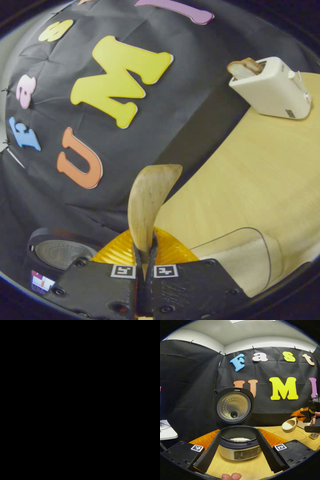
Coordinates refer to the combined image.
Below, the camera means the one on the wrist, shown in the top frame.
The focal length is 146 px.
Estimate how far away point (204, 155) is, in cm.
55.8
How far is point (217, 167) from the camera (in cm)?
48.8
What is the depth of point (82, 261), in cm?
6.9
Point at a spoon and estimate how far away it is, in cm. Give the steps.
Location: (149, 200)
Edge pixels: (129, 196), (160, 209)
Span in the image = √((160 − 129)² + (209 − 196)²) = 34 px
True span ≈ 2.4 cm
Distance from the camera = focal length × true span ÷ span in the image = 146 × 2.4 ÷ 34 = 10.3 cm
